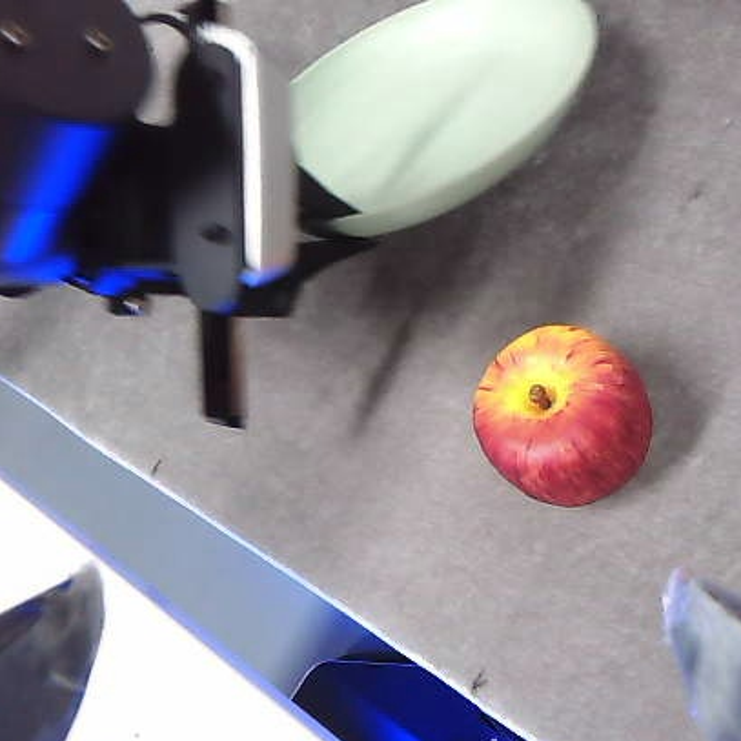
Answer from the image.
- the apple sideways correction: Right 0.066 m.
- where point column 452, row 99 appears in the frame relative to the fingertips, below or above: Above.
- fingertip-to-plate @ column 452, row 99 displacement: Right 0.031 m, up 0.080 m and forward 0.325 m.
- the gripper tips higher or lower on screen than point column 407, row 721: Higher.
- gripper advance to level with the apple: 0.179 m.
